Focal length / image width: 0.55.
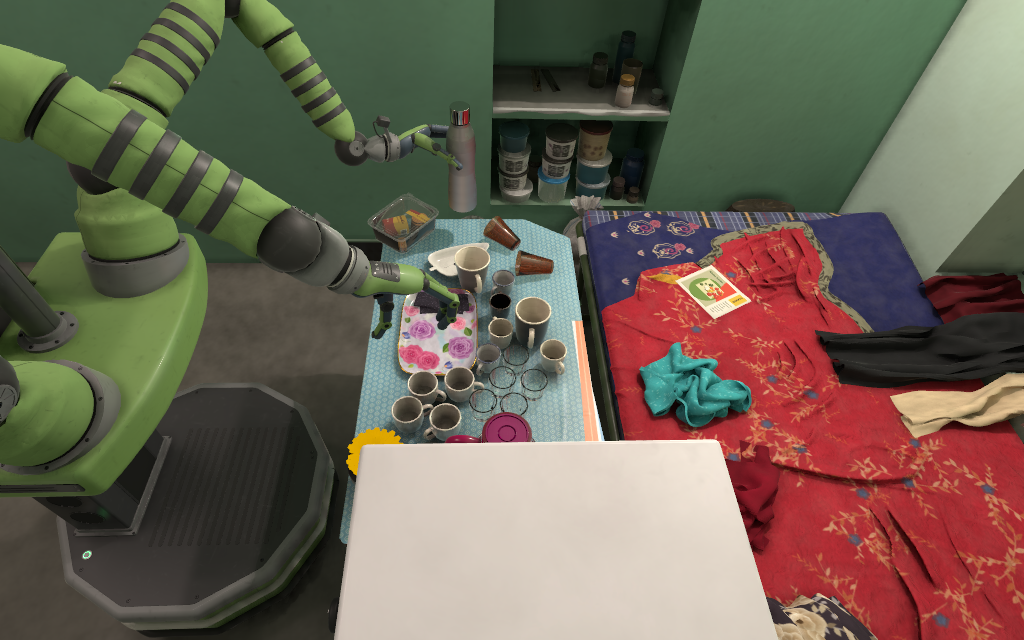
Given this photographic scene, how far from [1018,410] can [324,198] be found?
2155mm

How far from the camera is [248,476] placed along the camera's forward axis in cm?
147.7

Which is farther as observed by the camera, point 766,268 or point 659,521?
point 766,268

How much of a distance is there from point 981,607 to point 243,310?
2287mm

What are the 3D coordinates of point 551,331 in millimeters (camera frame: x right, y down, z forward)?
(93, 27, 1365)

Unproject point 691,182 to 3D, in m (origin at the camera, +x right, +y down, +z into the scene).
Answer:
(0.651, -0.498, 2.102)

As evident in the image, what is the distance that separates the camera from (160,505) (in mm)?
1419

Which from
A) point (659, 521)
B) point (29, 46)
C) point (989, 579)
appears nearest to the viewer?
point (659, 521)

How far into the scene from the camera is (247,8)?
110.0 cm

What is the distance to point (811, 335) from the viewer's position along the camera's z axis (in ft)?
5.477

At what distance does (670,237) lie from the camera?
75.65 inches

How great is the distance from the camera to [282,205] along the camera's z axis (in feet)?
2.212

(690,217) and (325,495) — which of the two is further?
(690,217)

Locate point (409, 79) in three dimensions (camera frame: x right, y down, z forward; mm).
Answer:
(-312, -731, 1762)

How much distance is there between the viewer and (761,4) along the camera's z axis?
5.367ft

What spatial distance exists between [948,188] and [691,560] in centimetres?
166.9

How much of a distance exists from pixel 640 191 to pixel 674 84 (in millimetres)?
461

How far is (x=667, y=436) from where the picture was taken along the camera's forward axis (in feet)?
4.714

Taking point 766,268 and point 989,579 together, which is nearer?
point 989,579

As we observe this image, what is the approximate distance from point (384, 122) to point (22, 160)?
4.946ft

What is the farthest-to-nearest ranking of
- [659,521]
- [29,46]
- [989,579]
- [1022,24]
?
[29,46]
[1022,24]
[989,579]
[659,521]

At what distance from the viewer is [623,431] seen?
1.453 meters

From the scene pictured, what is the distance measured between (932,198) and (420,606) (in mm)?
1937
